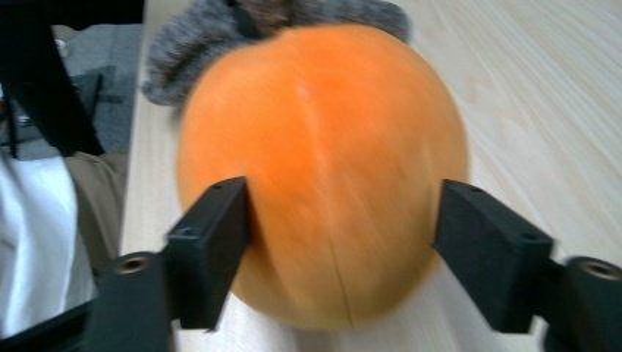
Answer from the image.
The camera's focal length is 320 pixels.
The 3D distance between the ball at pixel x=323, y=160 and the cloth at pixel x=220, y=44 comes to 11.4 cm.
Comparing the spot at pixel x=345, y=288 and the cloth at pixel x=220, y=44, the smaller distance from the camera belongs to the spot at pixel x=345, y=288.
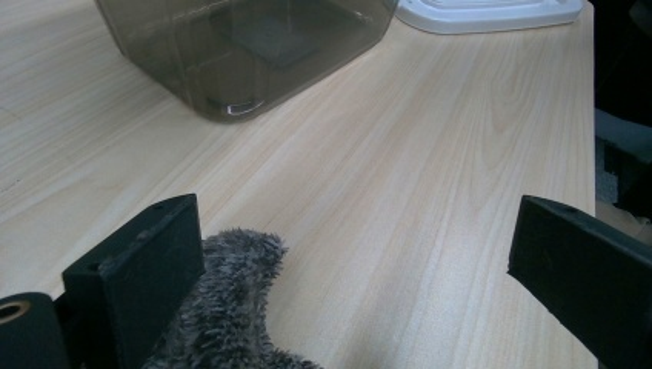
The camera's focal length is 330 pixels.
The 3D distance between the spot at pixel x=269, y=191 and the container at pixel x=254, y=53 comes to 7.4 cm.
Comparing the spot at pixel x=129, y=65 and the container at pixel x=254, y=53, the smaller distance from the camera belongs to the container at pixel x=254, y=53.
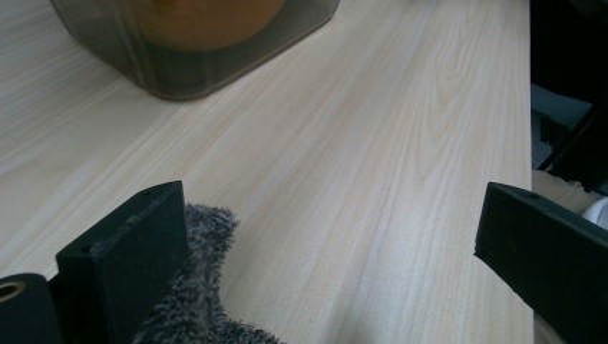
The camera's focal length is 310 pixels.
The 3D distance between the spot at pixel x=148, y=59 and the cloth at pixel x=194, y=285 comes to 13.5 cm.
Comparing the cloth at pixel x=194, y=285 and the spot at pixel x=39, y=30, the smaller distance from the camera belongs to the cloth at pixel x=194, y=285.
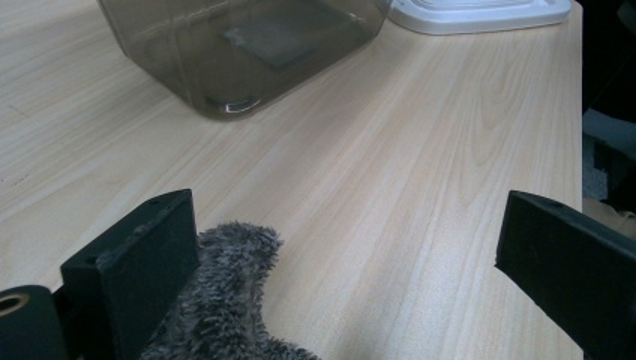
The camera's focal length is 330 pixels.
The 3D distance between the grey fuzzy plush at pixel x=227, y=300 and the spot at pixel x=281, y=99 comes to 15.8 cm.
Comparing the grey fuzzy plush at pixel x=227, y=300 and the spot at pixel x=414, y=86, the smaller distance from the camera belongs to the grey fuzzy plush at pixel x=227, y=300.
